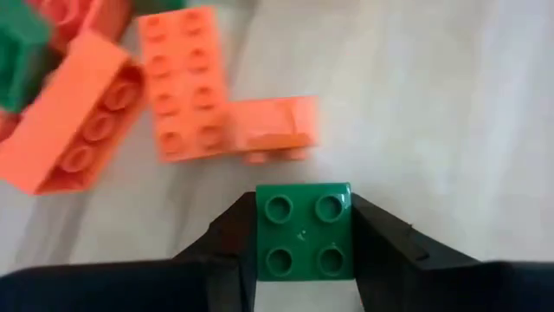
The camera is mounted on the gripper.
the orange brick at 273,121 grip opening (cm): 3.0
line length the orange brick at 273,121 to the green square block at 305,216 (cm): 3.6
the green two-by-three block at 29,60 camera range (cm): 9.8
